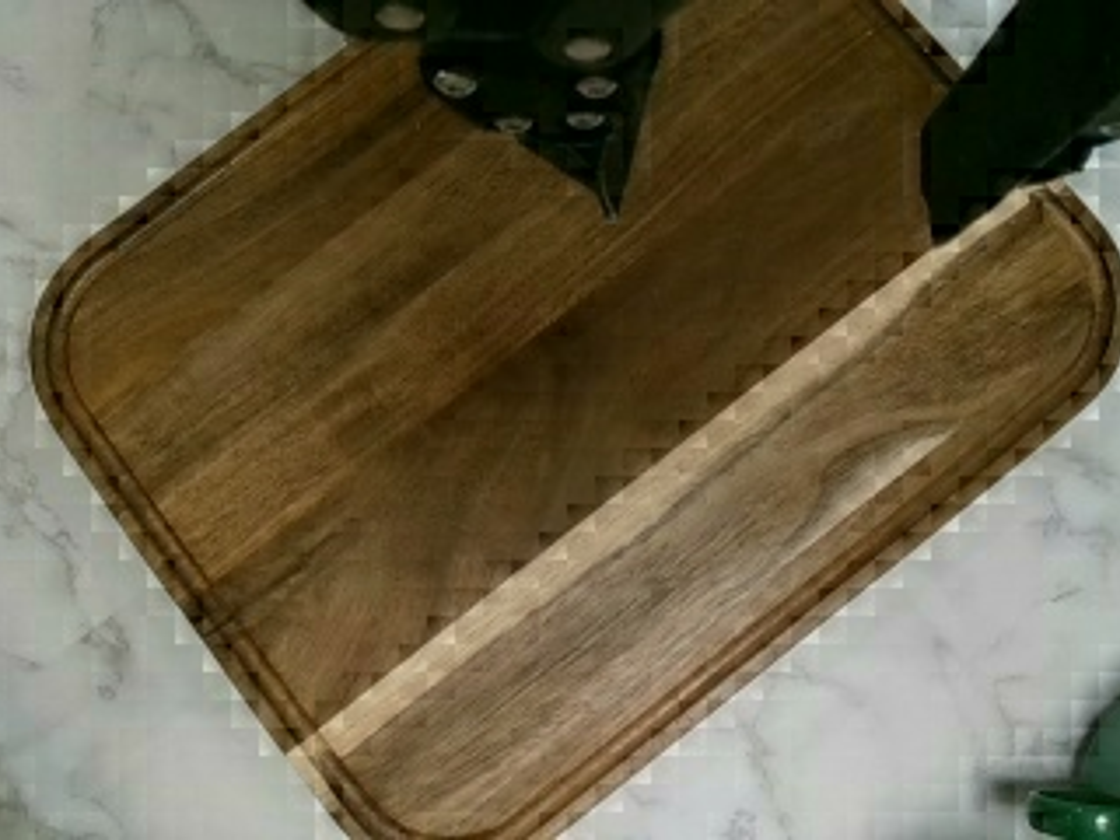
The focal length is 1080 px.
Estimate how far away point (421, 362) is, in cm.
45.0
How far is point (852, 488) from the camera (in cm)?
43.8
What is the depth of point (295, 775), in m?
0.439
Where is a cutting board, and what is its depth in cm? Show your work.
Position in the image: (509, 446)
Edges: (200, 632), (938, 53)
Size in pixels = √((938 − 200)² + (632 − 53)²) = 938 px
Real size ≈ 39.0 cm
Depth = focal length × real size ÷ size in pixels = 1080 × 39.0 ÷ 938 = 44.9 cm
